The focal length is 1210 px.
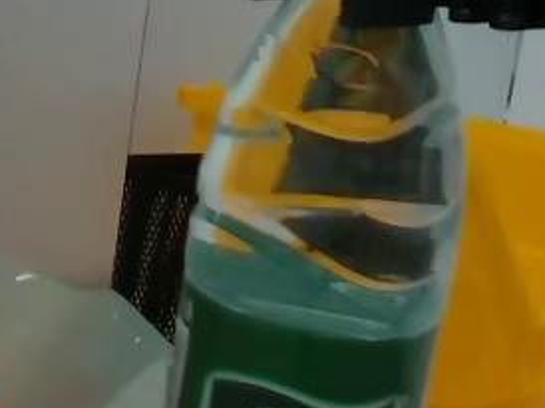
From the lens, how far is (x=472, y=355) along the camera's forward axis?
52.9 centimetres

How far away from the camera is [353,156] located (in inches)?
10.37

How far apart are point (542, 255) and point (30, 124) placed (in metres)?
0.269

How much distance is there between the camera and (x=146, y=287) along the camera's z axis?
446 mm

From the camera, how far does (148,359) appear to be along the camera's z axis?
40.9cm

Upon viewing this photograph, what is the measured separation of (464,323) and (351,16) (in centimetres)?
29.6

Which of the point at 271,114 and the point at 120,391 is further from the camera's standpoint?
the point at 120,391

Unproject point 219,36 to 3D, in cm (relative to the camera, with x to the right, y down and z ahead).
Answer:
(-3.0, -9.7, 69.8)

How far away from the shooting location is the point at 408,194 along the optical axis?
26.8 cm

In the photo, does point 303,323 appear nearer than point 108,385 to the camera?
Yes

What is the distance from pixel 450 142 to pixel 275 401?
0.226ft

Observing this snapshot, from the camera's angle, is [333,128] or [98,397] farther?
[98,397]

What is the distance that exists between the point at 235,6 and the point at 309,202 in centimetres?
45.3

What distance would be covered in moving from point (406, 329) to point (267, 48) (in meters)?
0.070

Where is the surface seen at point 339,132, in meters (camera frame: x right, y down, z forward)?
(0.014, -0.015, 0.262)

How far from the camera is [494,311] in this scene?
1.696ft

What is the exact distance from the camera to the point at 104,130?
25.44 inches

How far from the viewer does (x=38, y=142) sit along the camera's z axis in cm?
61.4

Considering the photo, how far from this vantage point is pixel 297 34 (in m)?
0.263

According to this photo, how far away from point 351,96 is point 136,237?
0.661 ft

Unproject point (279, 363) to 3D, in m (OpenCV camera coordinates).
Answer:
(0.001, 0.034, 0.267)
